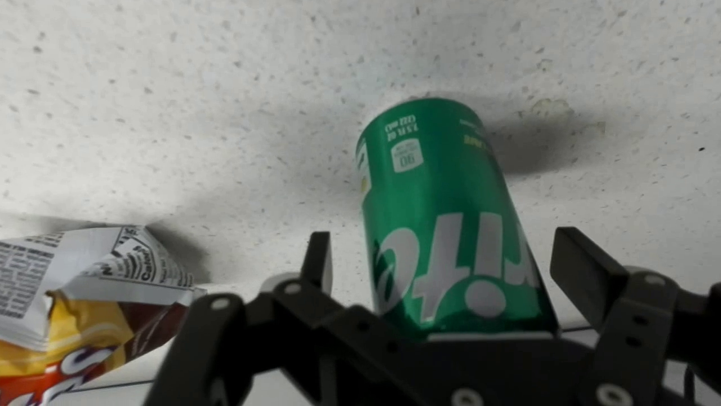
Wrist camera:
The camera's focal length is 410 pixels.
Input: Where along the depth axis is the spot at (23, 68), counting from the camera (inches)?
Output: Roughly 5 inches from the viewpoint.
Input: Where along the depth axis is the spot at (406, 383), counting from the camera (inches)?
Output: Roughly 3 inches from the viewpoint.
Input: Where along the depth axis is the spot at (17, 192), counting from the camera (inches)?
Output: Roughly 7 inches from the viewpoint.
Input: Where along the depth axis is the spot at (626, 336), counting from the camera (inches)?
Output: Roughly 3 inches from the viewpoint.
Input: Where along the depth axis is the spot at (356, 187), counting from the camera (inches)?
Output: Roughly 8 inches from the viewpoint.
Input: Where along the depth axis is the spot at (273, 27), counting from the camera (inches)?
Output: Roughly 5 inches from the viewpoint.
